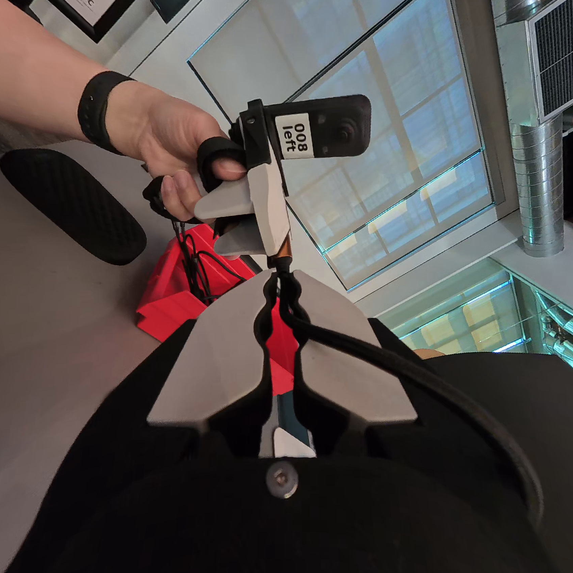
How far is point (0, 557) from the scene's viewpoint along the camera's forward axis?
0.18m

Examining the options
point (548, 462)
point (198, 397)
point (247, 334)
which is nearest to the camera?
point (198, 397)

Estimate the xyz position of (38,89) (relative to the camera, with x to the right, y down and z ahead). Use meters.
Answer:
(-0.216, -0.172, 0.239)

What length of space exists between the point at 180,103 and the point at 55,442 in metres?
0.30

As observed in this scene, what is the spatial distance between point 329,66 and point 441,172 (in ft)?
5.35

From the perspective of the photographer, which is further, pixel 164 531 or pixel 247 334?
pixel 247 334

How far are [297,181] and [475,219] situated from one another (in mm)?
2224

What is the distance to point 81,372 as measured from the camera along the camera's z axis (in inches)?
11.01

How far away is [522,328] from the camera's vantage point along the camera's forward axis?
460.5 cm

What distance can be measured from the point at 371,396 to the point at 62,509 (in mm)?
67

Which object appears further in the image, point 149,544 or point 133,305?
point 133,305

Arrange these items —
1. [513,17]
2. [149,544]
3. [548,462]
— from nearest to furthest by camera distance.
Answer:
[149,544] < [548,462] < [513,17]

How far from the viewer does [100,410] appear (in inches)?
2.60

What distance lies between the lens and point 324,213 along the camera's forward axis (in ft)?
10.36

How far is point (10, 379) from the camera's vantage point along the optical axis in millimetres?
229

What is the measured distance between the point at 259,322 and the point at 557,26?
2825 millimetres

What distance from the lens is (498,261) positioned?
315.2 centimetres

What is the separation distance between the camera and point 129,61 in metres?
2.09

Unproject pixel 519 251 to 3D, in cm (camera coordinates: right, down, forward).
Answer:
(262.2, -39.6, 306.9)

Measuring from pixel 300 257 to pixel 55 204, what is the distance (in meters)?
3.06

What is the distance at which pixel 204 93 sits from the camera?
2.37 m

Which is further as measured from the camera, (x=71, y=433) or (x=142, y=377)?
(x=71, y=433)

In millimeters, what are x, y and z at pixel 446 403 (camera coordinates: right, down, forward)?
(39, 28, 66)
